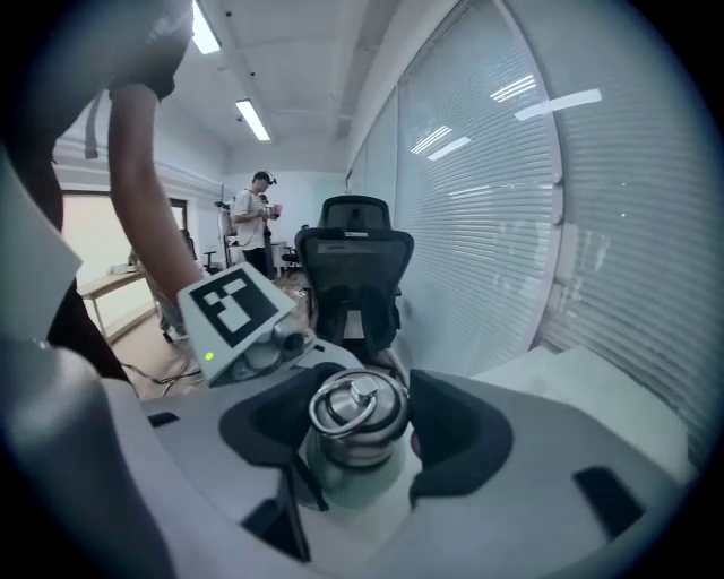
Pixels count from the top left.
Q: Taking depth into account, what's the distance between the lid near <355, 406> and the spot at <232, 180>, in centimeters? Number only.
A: 490.6
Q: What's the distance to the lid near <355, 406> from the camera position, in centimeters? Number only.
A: 7.4
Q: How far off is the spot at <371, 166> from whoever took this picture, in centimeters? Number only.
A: 167.2
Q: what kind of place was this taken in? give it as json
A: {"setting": "indoor office or workspace"}
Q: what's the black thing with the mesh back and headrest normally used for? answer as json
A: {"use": "sitting on"}
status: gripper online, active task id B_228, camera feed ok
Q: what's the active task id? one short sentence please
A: the active task id is B_228.
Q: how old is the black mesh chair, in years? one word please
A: unknown
